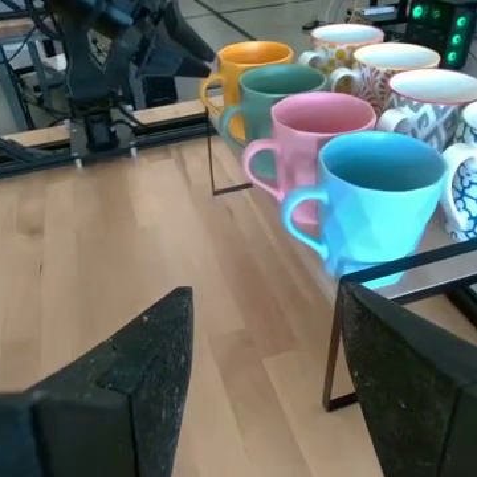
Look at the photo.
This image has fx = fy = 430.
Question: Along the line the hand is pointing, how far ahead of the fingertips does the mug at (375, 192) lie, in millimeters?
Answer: 177 millimeters

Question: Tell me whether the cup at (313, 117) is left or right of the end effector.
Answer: right

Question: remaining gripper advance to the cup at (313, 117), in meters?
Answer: 0.314 meters

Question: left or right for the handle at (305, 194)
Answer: right

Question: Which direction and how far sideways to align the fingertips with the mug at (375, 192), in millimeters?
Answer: right: 88 millimeters

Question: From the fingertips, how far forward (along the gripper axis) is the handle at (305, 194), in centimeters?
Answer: 20.1 centimeters

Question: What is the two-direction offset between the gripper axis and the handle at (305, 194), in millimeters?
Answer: right: 47 millimeters, then down: 22 millimeters

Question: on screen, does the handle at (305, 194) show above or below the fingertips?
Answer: above

